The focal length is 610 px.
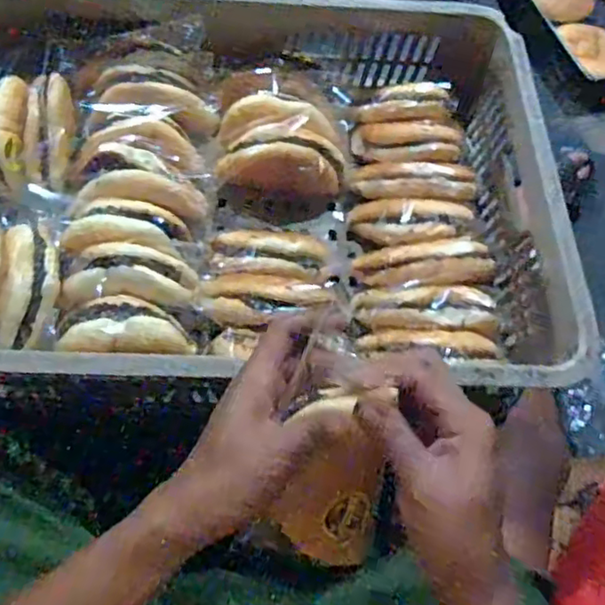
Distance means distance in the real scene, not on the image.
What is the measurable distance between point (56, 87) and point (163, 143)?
0.14 meters

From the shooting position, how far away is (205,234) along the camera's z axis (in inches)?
25.33

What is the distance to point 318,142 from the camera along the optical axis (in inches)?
25.75

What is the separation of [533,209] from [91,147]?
1.496 ft

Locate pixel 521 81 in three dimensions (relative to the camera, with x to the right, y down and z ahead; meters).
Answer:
(0.230, -0.237, 0.634)

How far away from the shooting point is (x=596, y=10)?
1.25 m

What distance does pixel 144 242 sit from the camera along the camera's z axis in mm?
623

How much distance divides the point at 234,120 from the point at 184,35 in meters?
0.12

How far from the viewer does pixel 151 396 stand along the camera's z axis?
24.29 inches

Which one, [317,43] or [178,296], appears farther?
[317,43]

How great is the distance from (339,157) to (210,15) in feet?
0.74

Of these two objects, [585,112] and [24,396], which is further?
[585,112]

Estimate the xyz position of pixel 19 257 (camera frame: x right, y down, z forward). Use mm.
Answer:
(-277, -46, 578)

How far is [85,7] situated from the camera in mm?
614

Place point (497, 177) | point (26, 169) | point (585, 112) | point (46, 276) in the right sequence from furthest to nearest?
1. point (585, 112)
2. point (497, 177)
3. point (26, 169)
4. point (46, 276)

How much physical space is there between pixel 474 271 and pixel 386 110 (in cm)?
20.9

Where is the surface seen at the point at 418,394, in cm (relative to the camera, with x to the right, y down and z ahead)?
(6.7, 4.9, 38.1)

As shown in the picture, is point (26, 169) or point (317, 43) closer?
point (26, 169)

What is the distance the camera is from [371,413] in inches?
14.45

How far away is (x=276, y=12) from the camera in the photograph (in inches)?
26.40

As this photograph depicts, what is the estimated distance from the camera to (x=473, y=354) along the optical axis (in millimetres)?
581

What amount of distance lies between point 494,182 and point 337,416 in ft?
1.42

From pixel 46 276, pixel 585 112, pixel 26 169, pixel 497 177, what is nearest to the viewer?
pixel 46 276
